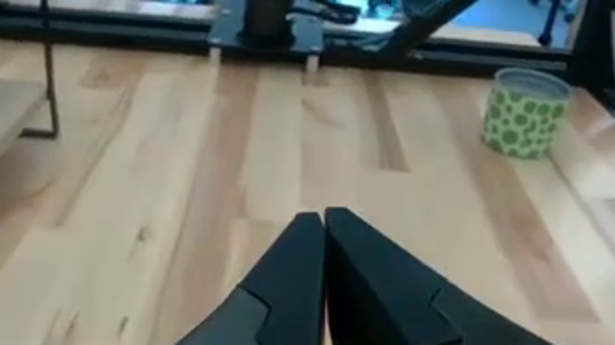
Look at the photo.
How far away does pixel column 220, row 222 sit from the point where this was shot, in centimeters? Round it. It's roughly 41cm from the lens.
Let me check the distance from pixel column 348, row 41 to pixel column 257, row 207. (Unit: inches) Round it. ~13in
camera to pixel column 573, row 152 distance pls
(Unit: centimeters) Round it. 55cm from the camera.
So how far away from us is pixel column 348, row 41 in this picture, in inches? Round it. Depth: 27in.
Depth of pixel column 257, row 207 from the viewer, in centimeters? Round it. About 43cm.
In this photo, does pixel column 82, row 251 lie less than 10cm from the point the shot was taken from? No.
